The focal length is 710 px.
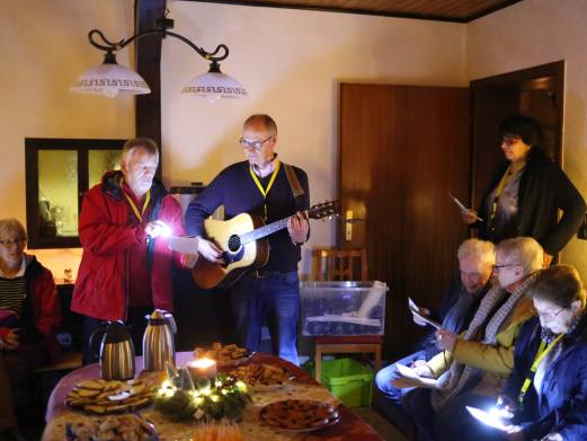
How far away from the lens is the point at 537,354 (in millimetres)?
2421

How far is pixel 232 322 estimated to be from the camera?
4369mm

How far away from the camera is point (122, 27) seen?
438 centimetres

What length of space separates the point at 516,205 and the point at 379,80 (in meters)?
1.60

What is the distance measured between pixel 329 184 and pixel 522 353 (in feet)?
8.44

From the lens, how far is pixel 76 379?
247cm

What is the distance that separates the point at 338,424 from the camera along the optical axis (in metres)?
2.05

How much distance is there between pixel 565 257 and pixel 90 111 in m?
3.00

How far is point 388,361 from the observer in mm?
4948

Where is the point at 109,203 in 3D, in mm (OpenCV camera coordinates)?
(-797, -74, 3099)

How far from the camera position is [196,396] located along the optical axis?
2136 mm

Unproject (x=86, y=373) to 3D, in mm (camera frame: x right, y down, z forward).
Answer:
(-735, 543, 2537)

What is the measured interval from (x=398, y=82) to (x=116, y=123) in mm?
1954

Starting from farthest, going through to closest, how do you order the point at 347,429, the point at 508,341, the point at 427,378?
the point at 427,378 → the point at 508,341 → the point at 347,429

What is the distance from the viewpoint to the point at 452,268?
500cm

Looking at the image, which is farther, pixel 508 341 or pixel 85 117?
pixel 85 117

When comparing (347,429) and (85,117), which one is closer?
(347,429)

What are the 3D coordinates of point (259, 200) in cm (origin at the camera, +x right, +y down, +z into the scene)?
(-16, -10, 341)

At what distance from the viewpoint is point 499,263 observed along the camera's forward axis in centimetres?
276

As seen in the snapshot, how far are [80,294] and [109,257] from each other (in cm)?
22

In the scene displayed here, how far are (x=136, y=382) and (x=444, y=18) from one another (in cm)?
368

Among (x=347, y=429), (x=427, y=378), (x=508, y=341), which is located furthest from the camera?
(x=427, y=378)

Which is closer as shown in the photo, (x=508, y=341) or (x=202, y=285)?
(x=508, y=341)
